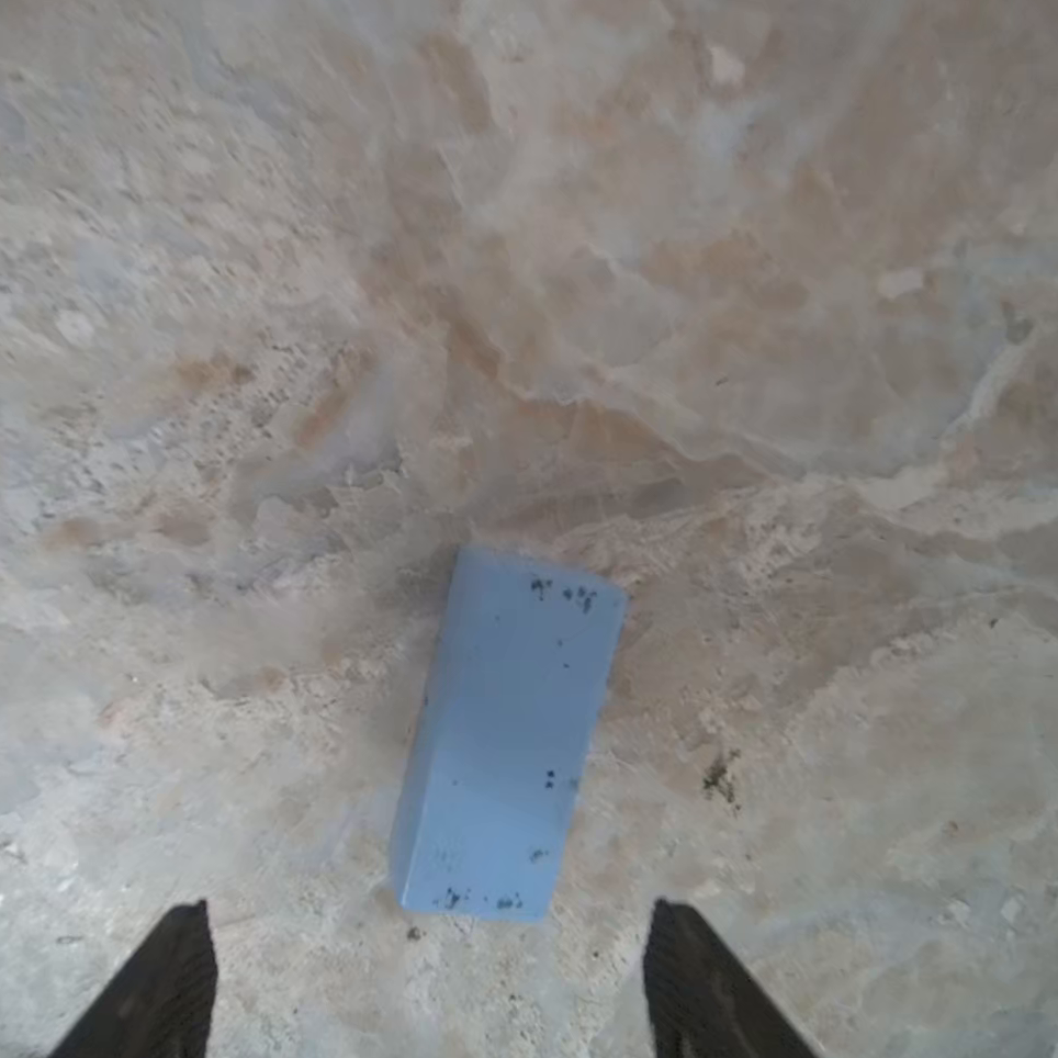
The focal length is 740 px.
Question: Looking at the picture, what's the actual width of the blue block in cm? No need to be exact.
Answer: The span of the blue block from edge to edge is 3 cm.

Question: What is the true length of the blue block, not its size in pixels in cm? No need to be exact.
Answer: The longest visible dimension of the blue block is 6 cm.

Question: What's the z-distance of the blue block from the camera in cm? No need to be exact.
Answer: In camera coordinates, the blue block has a depth of 13 cm.

